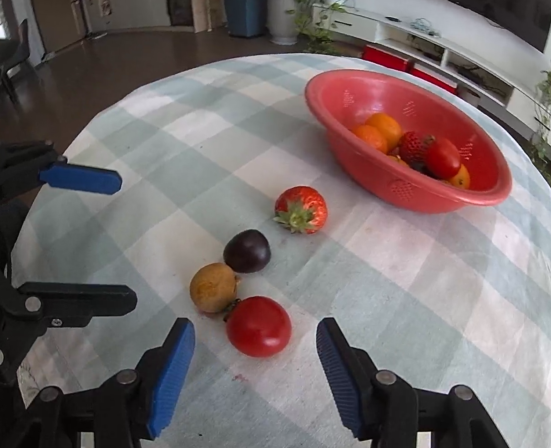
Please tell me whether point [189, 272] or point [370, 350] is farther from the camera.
point [189, 272]
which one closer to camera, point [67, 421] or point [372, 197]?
point [67, 421]
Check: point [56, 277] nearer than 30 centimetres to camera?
yes
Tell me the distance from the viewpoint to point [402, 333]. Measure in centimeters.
15 centimetres
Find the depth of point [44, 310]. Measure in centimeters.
8 centimetres
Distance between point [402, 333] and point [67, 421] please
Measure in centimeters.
17 centimetres
